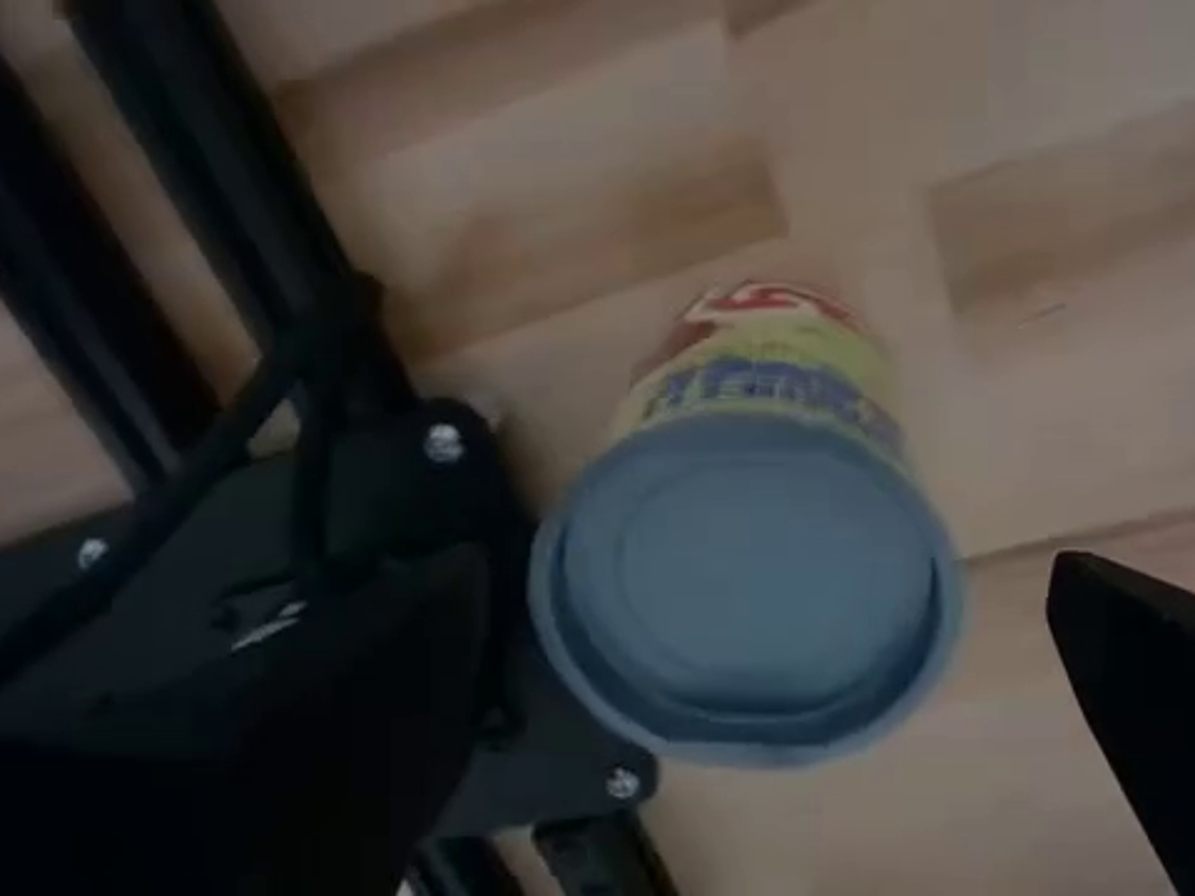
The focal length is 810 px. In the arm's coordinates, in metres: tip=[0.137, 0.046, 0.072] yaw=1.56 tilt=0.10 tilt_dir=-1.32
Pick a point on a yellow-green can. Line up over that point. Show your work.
Yellow-green can: pixel (748, 586)
Spot straight below the gripper: (790, 545)
Error right in the image ~ -0.007 m
Error up in the image ~ -0.007 m
Image right, in the arm's axes = (cos(yaw), sin(yaw)) = (cos(1.56), sin(1.56)) = (0.011, 1.000)
Image up, in the arm's axes = (-sin(yaw), cos(yaw)) = (-1.000, 0.011)
Move = error right * image right + error up * image up = -0.007 * (0.011, 1.000) + (-0.007) * (-1.000, 0.011) = (0.007, -0.007) m
Goal = tip + move = (0.137, 0.046) + (0.007, -0.007) = (0.144, 0.039) m
Distance to move = sqrt(0.007**2 + (-0.007)**2) = 0.010 m
Lined up before moving (within 0.02 m)? 0.010 < 0.02, so yes
